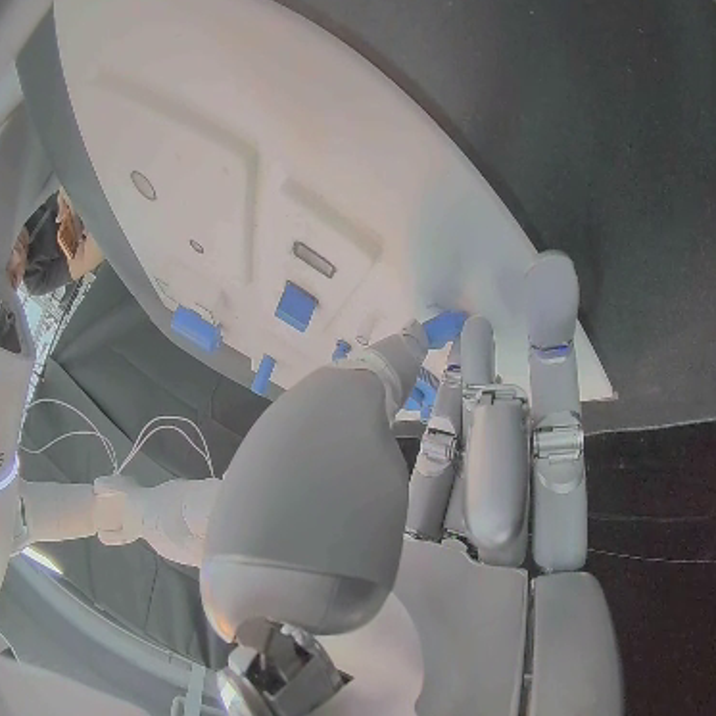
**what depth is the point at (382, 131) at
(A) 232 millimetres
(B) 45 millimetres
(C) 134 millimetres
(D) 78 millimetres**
(D) 78 millimetres

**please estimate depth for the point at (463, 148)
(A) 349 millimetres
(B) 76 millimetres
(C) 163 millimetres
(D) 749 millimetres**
(B) 76 millimetres

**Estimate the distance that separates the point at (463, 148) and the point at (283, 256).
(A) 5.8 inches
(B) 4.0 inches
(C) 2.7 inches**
(B) 4.0 inches

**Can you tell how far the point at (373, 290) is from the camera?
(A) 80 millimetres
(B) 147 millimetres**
(B) 147 millimetres

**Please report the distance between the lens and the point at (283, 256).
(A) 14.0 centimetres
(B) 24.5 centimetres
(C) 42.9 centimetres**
(A) 14.0 centimetres

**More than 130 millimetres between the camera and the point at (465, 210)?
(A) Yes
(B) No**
(B) No

